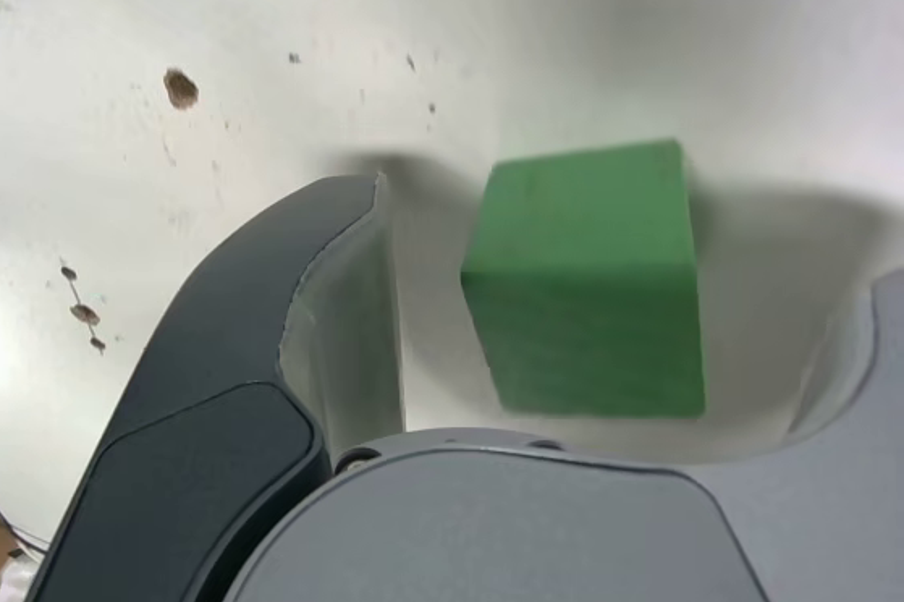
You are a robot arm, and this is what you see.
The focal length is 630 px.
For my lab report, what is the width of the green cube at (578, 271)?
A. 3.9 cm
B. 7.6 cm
A. 3.9 cm
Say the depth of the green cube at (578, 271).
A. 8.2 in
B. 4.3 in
B. 4.3 in
